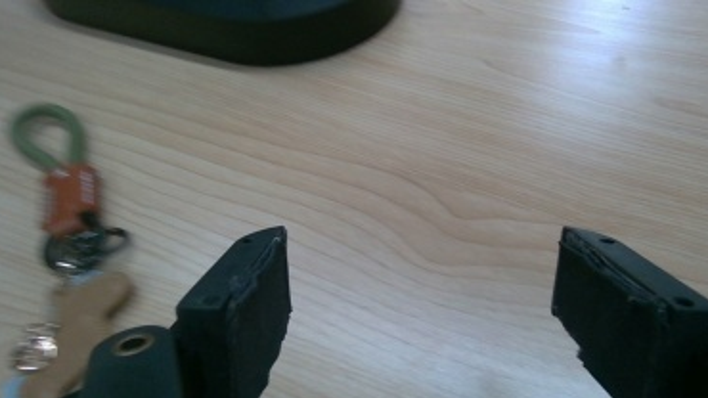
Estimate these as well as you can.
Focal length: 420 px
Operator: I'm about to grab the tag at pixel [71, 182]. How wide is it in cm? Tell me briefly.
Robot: roughly 2.3 cm
